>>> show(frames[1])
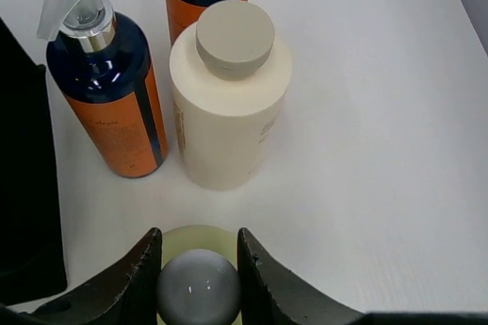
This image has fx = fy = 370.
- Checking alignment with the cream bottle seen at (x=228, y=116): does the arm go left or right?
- right
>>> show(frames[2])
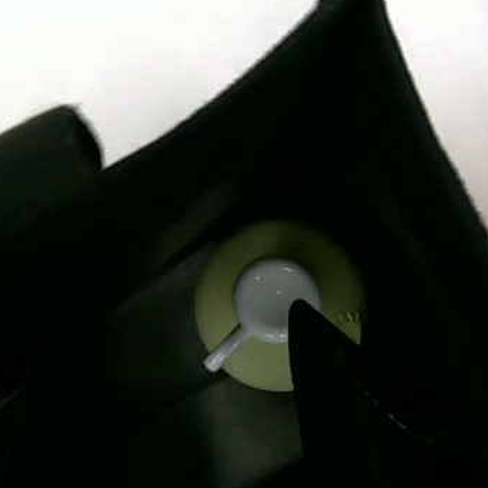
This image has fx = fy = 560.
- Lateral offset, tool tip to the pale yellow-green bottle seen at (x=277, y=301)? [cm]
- right by 2.7cm
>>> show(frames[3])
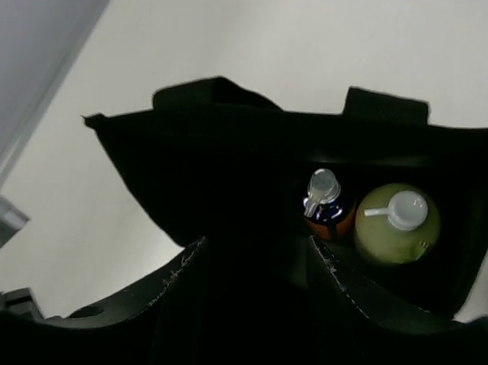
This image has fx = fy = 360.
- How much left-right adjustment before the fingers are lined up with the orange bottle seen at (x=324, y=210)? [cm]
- right by 5.6cm
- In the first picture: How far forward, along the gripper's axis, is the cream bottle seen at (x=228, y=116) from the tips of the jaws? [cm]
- 7.4cm
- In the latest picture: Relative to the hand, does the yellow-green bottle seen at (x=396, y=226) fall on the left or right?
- right
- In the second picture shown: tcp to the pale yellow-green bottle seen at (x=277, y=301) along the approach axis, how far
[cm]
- 2.4cm
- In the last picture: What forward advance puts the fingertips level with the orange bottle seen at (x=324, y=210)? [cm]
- 10.7cm
